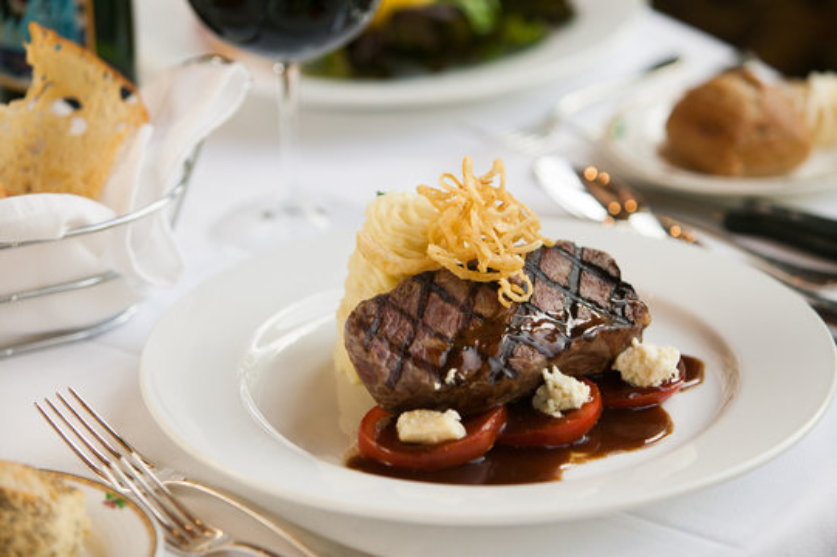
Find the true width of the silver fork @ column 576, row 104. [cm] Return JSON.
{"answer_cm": 2.8}
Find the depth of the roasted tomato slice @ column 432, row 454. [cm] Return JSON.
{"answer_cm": 55.9}
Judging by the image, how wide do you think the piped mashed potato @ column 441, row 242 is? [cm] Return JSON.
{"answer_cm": 8.3}
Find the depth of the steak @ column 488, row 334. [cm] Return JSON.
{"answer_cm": 59.3}
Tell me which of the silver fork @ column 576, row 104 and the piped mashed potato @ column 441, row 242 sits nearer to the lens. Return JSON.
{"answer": "piped mashed potato"}
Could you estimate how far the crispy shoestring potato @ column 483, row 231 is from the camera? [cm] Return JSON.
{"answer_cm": 61.3}
